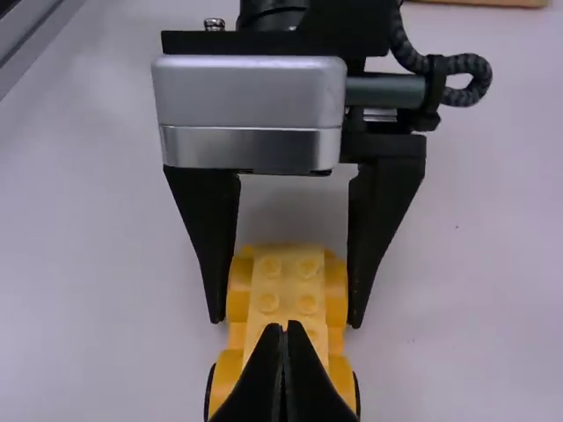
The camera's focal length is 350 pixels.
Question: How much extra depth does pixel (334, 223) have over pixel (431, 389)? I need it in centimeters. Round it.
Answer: Approx. 5 cm.

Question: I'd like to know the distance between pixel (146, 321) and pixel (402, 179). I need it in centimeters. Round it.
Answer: Approx. 14 cm.

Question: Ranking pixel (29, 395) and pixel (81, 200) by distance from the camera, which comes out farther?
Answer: Pixel (81, 200).

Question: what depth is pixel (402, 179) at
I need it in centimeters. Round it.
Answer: Approx. 13 cm.

